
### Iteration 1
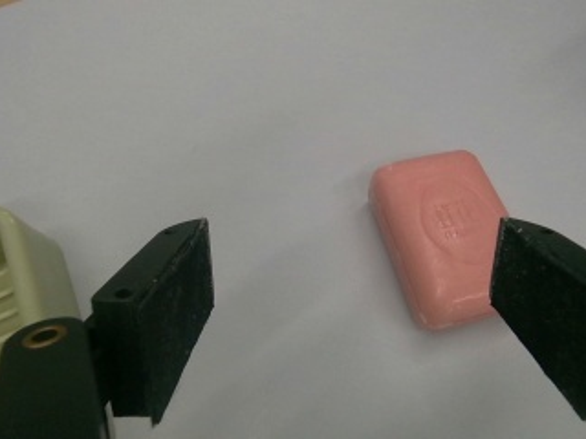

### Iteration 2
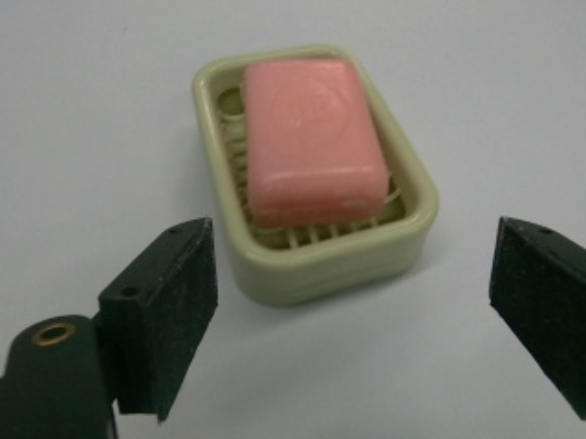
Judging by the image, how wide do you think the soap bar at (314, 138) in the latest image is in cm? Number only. 5.1
